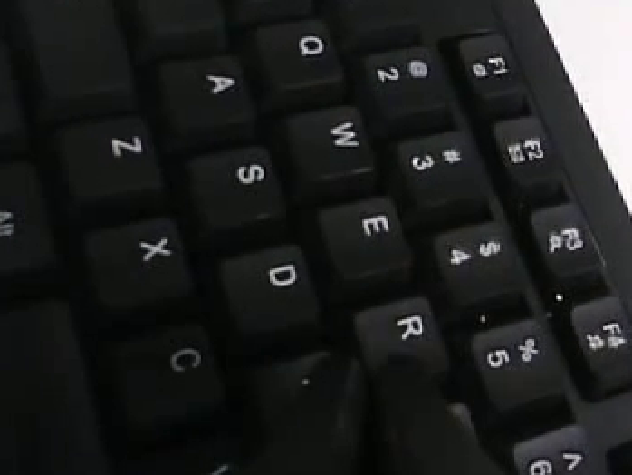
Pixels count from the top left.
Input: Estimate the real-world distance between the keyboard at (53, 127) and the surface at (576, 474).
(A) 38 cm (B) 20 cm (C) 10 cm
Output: (C) 10 cm
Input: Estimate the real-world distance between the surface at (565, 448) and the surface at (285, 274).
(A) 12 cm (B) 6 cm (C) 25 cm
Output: (B) 6 cm
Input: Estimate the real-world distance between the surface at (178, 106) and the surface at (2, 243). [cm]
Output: 4 cm
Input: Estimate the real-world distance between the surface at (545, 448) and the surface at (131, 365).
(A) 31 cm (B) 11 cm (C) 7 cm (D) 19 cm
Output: (C) 7 cm
